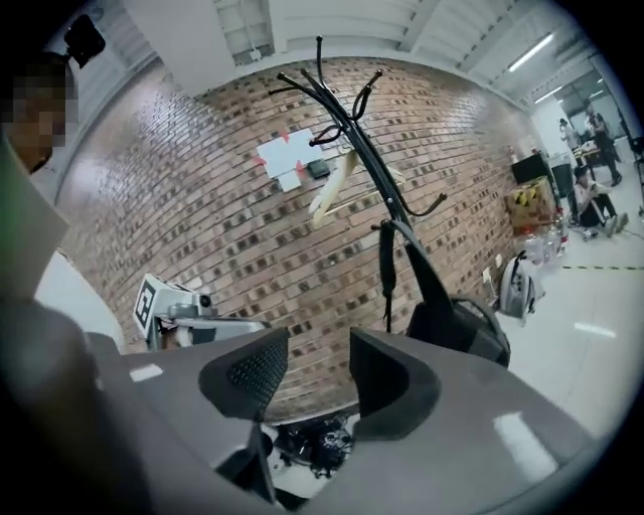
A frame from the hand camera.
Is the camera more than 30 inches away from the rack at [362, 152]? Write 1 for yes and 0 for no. 0
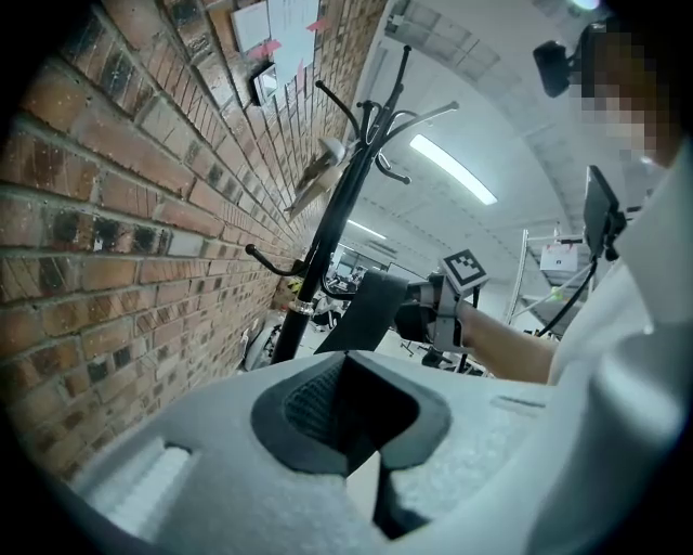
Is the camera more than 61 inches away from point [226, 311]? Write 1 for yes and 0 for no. 0
